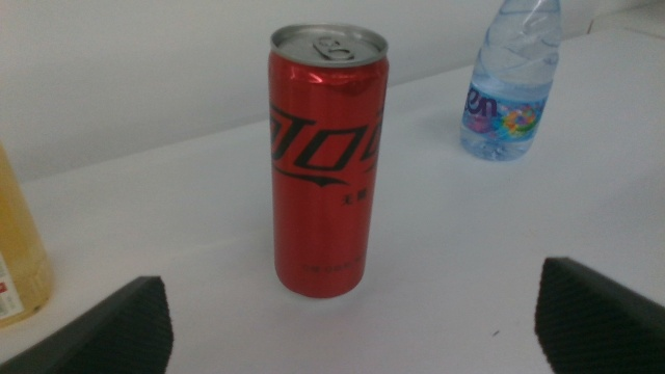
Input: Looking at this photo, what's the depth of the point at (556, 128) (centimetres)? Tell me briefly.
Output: 47.2 centimetres from the camera.
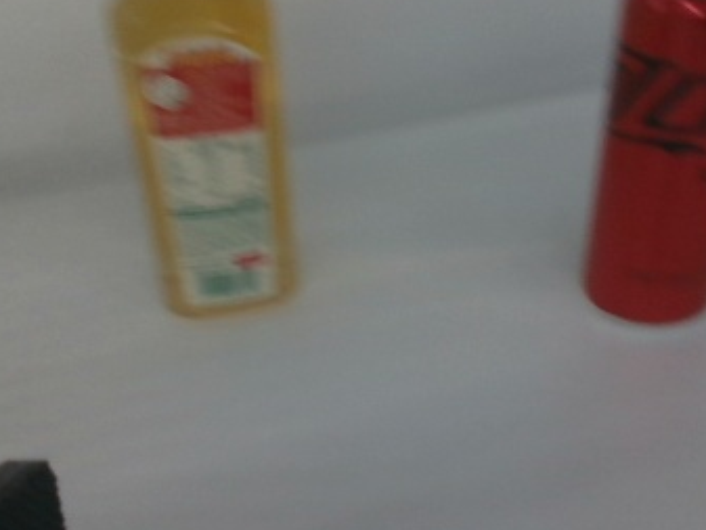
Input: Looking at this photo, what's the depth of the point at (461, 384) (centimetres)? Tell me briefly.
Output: 37.3 centimetres from the camera.
